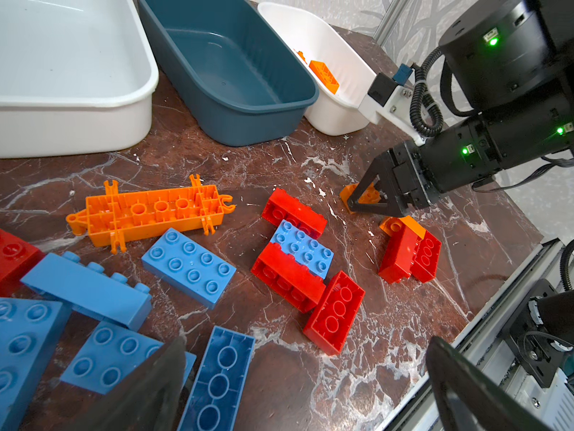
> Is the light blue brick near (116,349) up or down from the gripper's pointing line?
Down
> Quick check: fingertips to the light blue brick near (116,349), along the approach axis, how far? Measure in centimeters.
3.9 centimeters
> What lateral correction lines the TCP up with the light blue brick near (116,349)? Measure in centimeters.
Left: 11.6 centimeters
